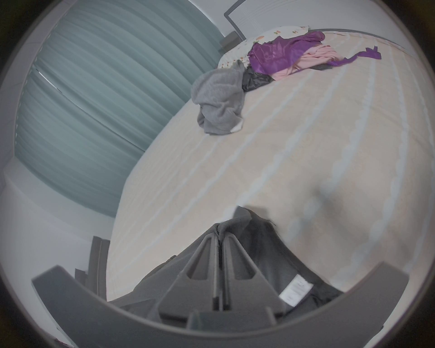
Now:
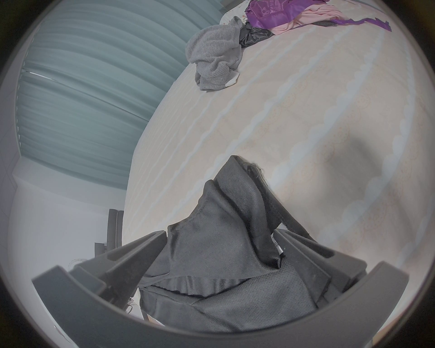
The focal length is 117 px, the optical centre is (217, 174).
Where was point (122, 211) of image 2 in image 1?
[107, 241]
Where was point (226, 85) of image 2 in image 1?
[231, 131]
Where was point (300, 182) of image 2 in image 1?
[314, 235]
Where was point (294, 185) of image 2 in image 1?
[309, 239]
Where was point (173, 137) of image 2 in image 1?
[173, 177]
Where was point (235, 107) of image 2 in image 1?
[242, 156]
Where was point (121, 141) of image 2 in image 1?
[114, 168]
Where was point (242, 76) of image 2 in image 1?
[247, 123]
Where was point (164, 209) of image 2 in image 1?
[162, 255]
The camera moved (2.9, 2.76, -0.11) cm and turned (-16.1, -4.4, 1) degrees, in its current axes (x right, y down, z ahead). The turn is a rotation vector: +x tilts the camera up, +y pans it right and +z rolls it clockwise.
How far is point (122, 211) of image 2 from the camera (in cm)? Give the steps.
Same point in image 1: (107, 241)
Lens distortion: too large to triangulate
Estimated depth: about 177.8 cm
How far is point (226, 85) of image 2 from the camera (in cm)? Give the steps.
Same point in image 1: (231, 131)
Lens distortion: too large to triangulate
Estimated depth: about 21.5 cm
